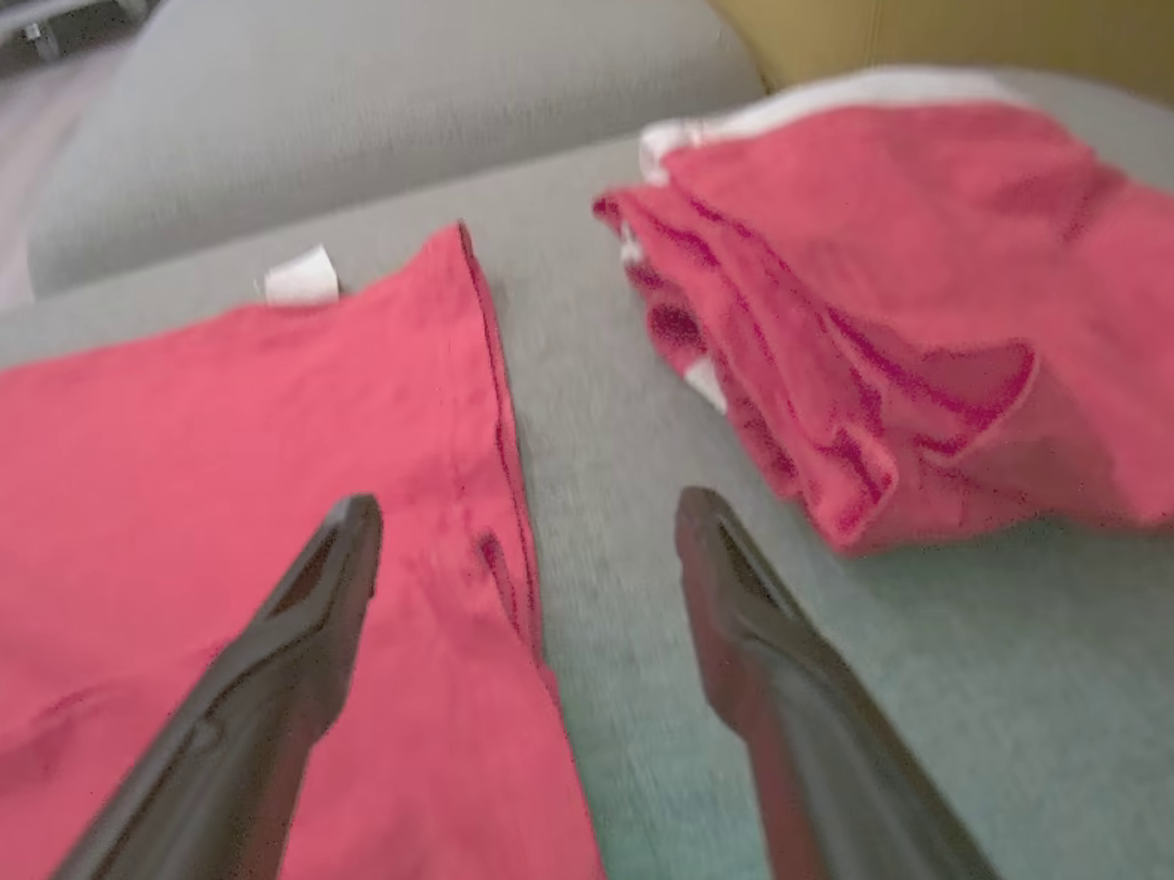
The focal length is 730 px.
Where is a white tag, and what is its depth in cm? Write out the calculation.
Position in the image: (300, 282)
Endpoints: (266, 300), (334, 269)
Size in pixels = √((334 − 266)² + (300 − 269)²) = 75 px
Physical size ≈ 2.8 cm
Distance from the camera = focal length × physical size ÷ size in pixels = 730 × 2.8 ÷ 75 = 27.3 cm
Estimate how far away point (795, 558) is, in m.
0.167
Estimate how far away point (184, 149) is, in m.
0.506
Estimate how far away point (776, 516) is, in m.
0.175
